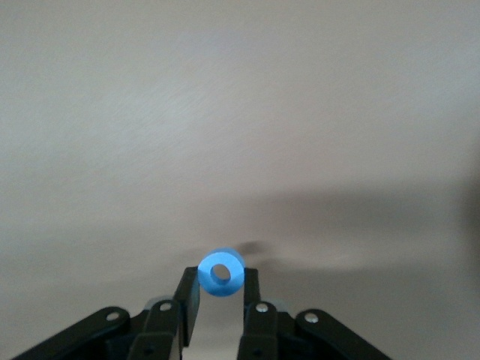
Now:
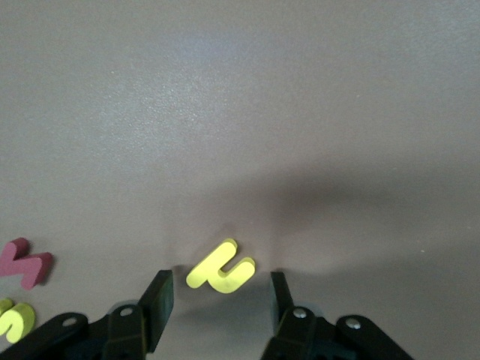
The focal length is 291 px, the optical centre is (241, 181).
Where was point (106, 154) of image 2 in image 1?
[34, 291]
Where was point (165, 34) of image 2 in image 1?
[89, 213]
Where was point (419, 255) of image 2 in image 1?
out of view
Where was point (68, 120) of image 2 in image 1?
[8, 260]
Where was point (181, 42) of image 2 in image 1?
[100, 221]
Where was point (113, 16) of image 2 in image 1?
[53, 192]
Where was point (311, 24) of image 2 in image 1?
[196, 227]
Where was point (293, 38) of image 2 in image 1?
[182, 235]
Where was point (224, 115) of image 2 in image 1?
[126, 280]
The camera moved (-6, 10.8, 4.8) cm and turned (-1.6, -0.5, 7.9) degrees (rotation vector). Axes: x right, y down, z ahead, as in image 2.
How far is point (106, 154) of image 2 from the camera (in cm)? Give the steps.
In image 1: (34, 291)
Lens distortion: small
With the camera's turn undone = (34, 291) rotated by (1.6, 0.5, -7.9) degrees = (56, 308)
Disparity in y = 308 − 154 = 154 px
Pixels from centre = 308 − 181 = 127 px
Depth = (focal length × move down − pixels from centre × move ahead) ÷ disparity = (291 × 10.8 − 127 × 4.8) ÷ 154 = (3142.8 − 609.6) ÷ 154 = 2533.2 ÷ 154 = 16.4 cm
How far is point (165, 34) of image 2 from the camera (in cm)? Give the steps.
In image 1: (89, 213)
Lens distortion: small
With the camera's turn undone = (89, 213) rotated by (1.6, 0.5, -7.9) degrees = (98, 225)
Disparity in y = 225 − 34 = 191 px
Pixels from centre = 225 − 181 = 44 px
Depth = (focal length × move down − pixels from centre × move ahead) ÷ disparity = (291 × 10.8 − 44 × 4.8) ÷ 191 = (3142.8 − 211.2) ÷ 191 = 2931.6 ÷ 191 = 15.3 cm
